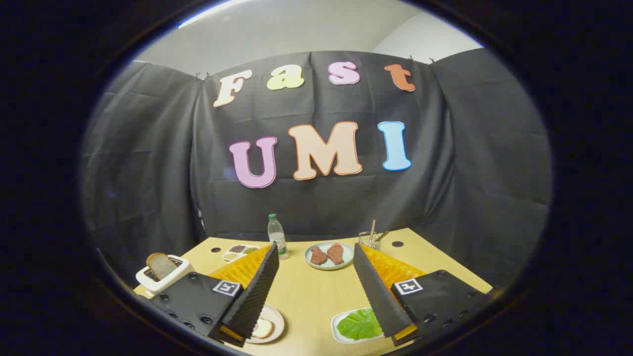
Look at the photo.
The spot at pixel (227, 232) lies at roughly 90 cm from the camera.
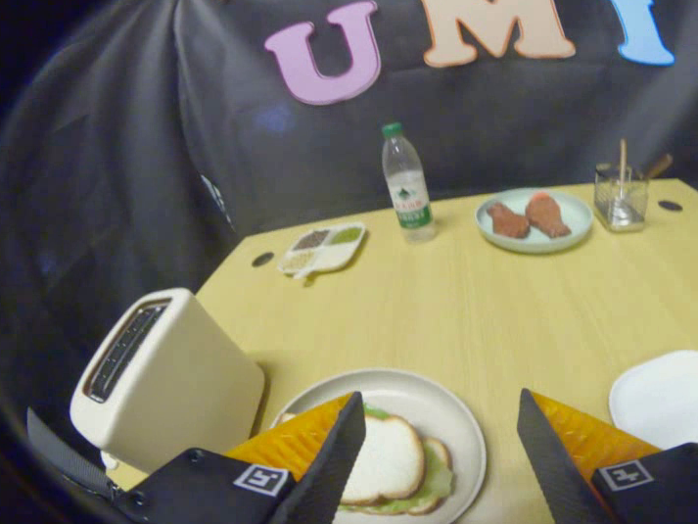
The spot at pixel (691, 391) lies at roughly 14 cm from the camera.
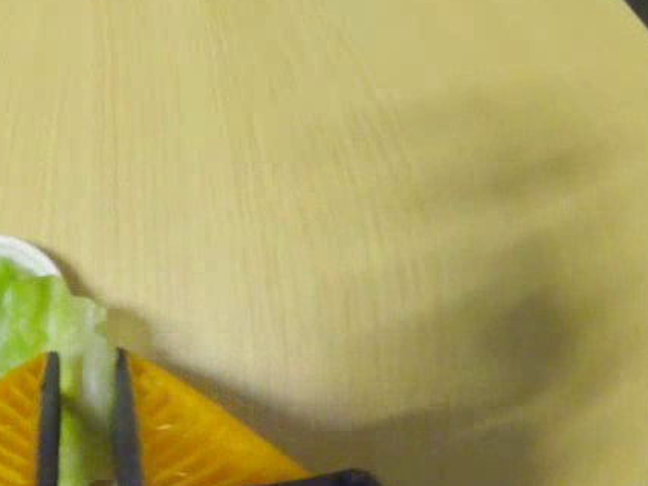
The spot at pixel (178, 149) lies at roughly 21 cm from the camera.
